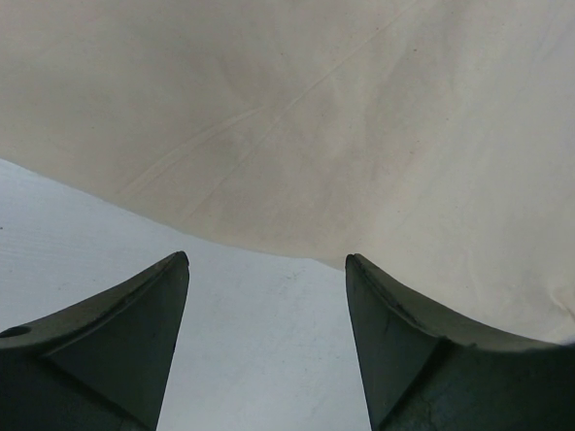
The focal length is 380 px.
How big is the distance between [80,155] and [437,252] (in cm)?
33.6

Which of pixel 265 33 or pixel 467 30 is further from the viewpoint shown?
pixel 467 30

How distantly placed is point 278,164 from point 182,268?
0.501 feet

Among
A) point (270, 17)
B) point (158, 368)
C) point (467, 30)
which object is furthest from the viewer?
point (467, 30)

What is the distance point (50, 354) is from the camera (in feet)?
0.198

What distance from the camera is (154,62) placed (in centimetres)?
21.4

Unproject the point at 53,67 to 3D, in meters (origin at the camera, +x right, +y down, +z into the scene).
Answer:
(-0.123, -0.078, 0.197)

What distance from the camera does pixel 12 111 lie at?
0.658 ft

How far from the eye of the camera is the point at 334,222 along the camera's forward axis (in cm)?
32.4

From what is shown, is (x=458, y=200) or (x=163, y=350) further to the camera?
(x=458, y=200)

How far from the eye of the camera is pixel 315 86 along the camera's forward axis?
0.257 meters

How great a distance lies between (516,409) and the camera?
48mm

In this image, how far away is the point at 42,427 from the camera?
0.205 feet

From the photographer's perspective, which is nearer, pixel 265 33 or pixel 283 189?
pixel 265 33

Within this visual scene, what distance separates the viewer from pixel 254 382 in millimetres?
397

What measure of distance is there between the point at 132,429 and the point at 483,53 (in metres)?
0.327

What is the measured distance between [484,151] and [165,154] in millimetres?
277

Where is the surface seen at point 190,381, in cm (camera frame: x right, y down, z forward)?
(-9.2, 15.9, 36.0)

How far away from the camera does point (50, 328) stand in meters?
0.075

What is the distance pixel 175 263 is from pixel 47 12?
15.3cm

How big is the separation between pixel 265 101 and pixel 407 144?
12.8cm

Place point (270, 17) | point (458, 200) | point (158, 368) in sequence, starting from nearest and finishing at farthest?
point (158, 368) → point (270, 17) → point (458, 200)

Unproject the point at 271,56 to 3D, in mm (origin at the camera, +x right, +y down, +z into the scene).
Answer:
(-10, -98, 236)
